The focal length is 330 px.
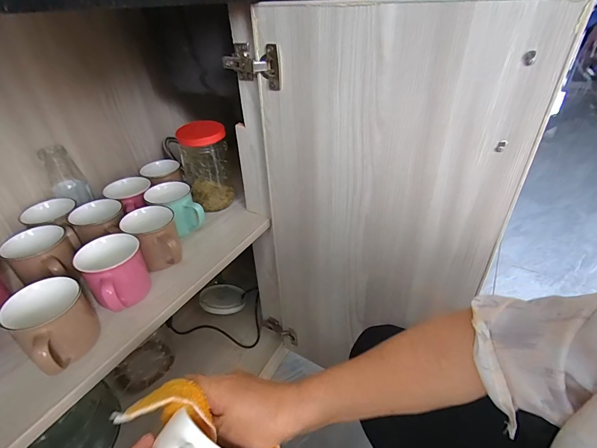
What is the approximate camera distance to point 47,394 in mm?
404

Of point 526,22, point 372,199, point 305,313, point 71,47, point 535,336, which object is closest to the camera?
point 535,336

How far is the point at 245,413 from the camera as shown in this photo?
0.280 metres

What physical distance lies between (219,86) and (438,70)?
403 mm

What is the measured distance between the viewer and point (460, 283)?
512mm

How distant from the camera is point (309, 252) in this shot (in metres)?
0.660

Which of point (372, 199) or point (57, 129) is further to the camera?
point (57, 129)

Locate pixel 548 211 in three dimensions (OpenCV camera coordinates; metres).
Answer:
(1.036, -0.052, 1.352)

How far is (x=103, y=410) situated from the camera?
0.721m

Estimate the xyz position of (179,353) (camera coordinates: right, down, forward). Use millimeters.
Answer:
(-326, 355, 896)

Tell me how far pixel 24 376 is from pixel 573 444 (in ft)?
1.924

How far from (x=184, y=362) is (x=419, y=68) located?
2.893ft

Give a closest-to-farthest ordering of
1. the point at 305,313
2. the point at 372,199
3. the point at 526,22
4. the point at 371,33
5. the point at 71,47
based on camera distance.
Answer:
the point at 526,22, the point at 371,33, the point at 372,199, the point at 71,47, the point at 305,313

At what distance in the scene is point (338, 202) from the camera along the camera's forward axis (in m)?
0.566

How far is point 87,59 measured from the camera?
0.613 m

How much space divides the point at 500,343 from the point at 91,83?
0.785 meters

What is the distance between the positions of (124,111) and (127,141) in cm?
6.8

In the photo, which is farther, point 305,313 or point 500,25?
point 305,313

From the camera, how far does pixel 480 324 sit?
1.015ft

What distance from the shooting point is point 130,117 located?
0.745m

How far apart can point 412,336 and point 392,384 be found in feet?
0.184

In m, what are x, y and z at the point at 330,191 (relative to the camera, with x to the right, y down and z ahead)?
(0.054, -0.055, 0.561)

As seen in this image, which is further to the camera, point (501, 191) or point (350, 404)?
point (501, 191)
